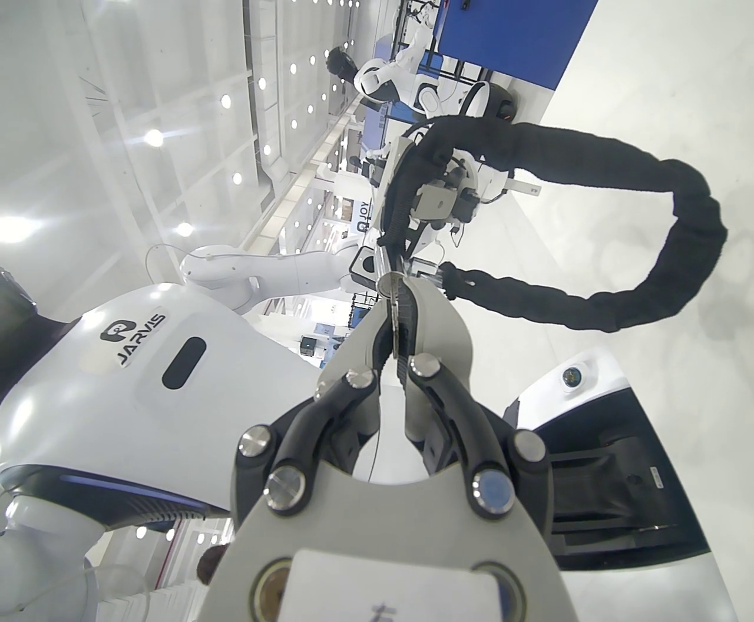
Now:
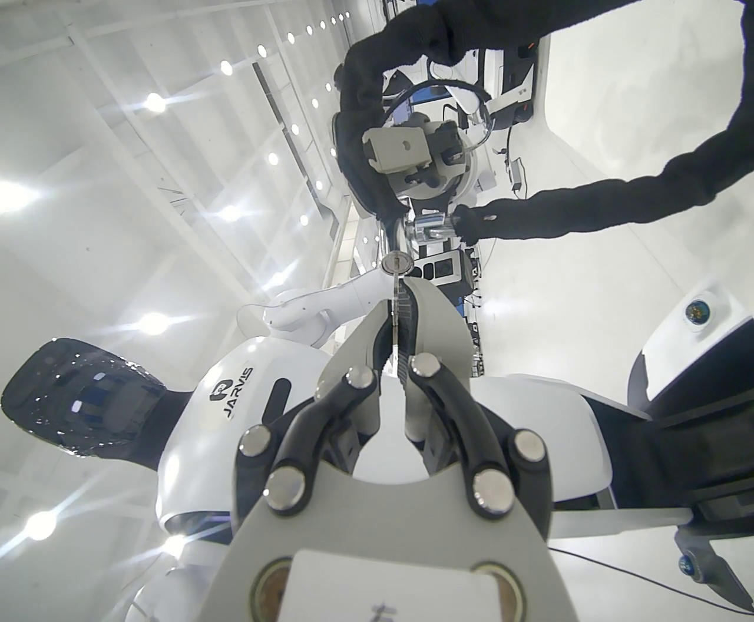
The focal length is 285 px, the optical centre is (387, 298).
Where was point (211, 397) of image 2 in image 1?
[102, 335]
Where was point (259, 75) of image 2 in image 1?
[245, 12]
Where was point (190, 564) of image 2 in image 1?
[25, 526]
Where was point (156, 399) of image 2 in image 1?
[21, 320]
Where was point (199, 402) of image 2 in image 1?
[83, 338]
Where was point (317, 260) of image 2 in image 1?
[239, 227]
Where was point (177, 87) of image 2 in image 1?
out of view
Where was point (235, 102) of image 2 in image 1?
[208, 25]
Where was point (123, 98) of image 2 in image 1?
out of view
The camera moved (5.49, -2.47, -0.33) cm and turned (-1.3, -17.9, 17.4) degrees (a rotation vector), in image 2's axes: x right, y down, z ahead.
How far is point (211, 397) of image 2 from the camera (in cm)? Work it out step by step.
In image 1: (102, 335)
Lens distortion: too large to triangulate
Depth by eye ≈ 38.8 cm
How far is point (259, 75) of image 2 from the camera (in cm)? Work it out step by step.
In image 1: (245, 12)
Lens distortion: too large to triangulate
Depth by eye ≈ 453.9 cm
